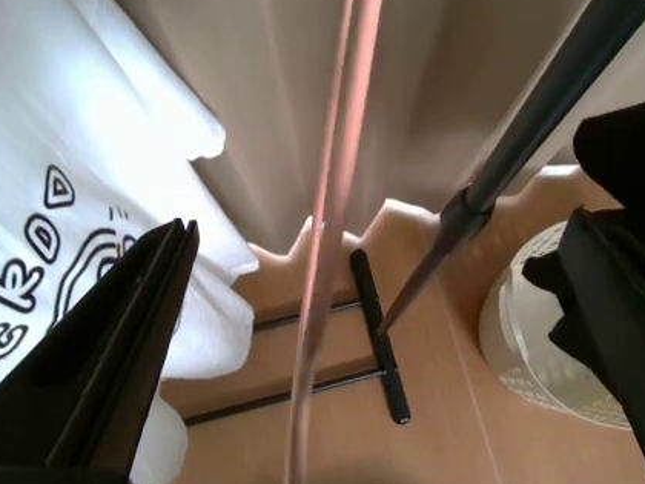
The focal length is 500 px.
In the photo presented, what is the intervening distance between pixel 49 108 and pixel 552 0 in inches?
21.84

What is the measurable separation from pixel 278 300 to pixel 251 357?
0.488ft

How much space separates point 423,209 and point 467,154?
0.994 feet

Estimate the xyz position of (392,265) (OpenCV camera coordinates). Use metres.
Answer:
(0.173, 0.056, 1.255)

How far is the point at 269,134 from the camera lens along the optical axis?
72.6 centimetres

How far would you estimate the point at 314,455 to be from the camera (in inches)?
43.62

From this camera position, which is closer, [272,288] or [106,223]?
[106,223]

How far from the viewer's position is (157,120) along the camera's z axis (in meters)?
0.517

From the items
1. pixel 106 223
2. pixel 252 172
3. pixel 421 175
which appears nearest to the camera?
pixel 106 223

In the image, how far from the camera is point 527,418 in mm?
1125

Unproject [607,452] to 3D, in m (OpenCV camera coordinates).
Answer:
(0.642, 0.474, 1.097)

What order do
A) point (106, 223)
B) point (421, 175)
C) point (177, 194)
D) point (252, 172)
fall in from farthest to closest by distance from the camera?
point (421, 175) → point (252, 172) → point (177, 194) → point (106, 223)

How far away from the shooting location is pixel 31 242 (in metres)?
0.356

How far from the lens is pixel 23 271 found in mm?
353

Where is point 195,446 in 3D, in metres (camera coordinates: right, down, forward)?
(-0.282, 0.454, 1.119)

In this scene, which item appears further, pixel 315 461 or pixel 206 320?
pixel 315 461

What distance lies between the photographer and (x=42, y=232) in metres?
0.364

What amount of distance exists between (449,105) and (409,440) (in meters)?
0.731

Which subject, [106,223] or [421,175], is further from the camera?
[421,175]

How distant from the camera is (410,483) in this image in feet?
3.560

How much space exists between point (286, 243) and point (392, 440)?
1.655 ft

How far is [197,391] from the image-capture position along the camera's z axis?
115.6 centimetres

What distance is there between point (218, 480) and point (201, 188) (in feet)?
2.416
